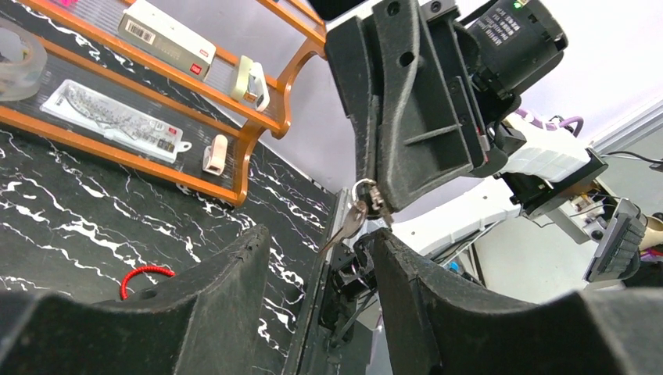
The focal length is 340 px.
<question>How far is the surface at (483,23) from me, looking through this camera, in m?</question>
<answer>Approx. 0.229 metres</answer>
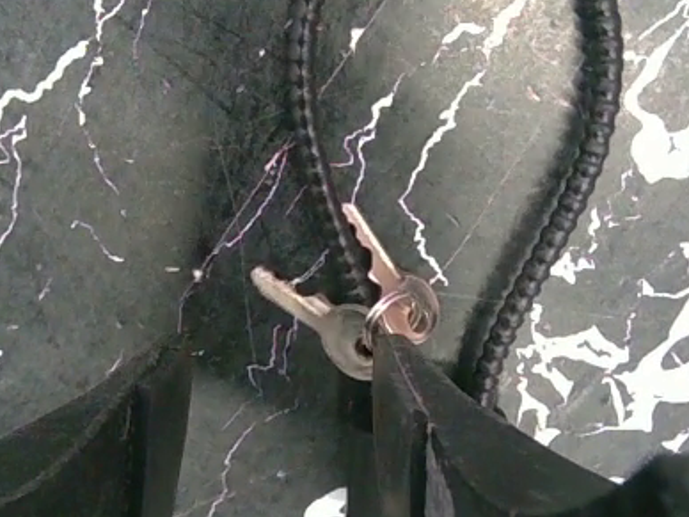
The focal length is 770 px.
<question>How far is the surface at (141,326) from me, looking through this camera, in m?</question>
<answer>Approx. 0.169 metres</answer>
